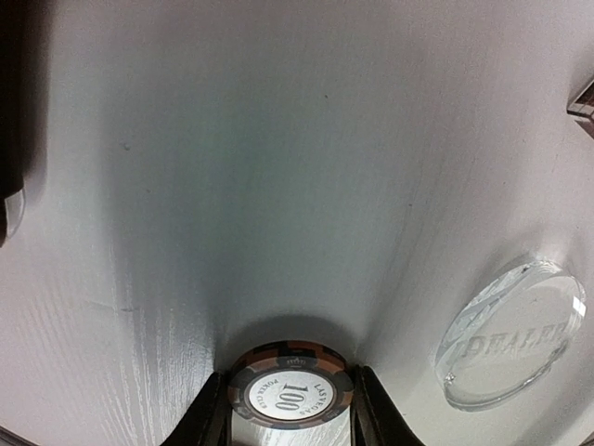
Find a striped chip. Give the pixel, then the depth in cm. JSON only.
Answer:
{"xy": [290, 395], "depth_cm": 8.5}

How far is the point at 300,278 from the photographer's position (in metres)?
0.079

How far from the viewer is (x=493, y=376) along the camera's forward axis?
94 mm

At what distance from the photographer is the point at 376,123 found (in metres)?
0.065

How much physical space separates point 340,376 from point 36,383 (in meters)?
0.131

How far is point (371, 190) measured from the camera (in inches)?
2.78

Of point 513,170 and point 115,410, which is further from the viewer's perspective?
point 115,410

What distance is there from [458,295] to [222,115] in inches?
3.13

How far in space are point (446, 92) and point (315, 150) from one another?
0.034 m

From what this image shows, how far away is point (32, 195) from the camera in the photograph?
2.68 inches

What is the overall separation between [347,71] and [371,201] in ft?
0.097

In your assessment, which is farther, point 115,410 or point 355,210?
point 115,410

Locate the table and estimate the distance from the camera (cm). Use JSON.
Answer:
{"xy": [231, 186], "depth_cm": 7.0}

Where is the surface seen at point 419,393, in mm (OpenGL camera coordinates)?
(48, -62, -99)

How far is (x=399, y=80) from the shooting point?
62 millimetres

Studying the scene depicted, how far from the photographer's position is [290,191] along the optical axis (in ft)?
0.231

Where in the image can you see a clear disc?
(512, 332)

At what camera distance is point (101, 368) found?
0.301ft

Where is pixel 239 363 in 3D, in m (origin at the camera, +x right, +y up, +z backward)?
(-0.015, -0.040, -0.085)
